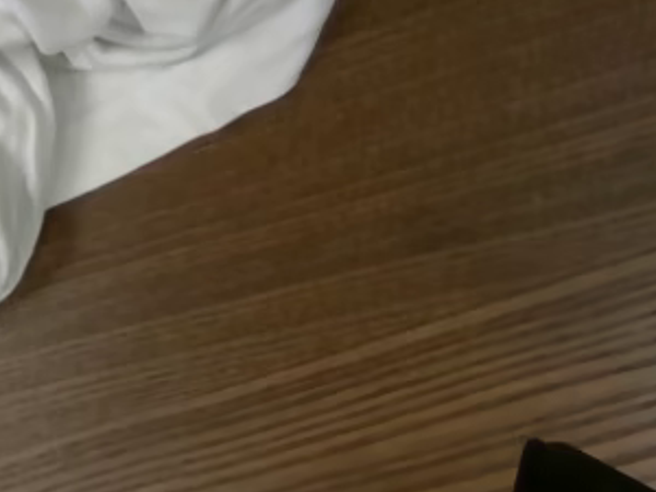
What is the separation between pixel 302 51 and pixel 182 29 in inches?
1.46

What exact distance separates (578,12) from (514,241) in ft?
0.230

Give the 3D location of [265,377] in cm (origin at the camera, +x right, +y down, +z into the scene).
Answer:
(-2.1, 4.2, 23.3)

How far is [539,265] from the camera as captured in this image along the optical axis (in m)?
0.231

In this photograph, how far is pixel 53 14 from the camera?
20.2 centimetres

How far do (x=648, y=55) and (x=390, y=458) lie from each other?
144 millimetres

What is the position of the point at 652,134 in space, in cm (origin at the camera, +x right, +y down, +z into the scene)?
(9.3, -3.3, 22.8)

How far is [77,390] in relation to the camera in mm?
231

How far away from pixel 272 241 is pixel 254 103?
0.044m

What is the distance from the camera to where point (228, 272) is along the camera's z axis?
0.228 m

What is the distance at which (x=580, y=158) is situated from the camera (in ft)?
0.747

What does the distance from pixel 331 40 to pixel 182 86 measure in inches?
1.90

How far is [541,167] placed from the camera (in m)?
0.228

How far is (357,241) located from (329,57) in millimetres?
58

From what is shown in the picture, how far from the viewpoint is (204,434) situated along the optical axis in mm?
234

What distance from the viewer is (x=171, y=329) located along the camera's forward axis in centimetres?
23.0

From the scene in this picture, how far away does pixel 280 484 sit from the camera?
0.778ft

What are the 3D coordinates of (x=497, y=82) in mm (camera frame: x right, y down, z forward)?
(49, -49, 224)
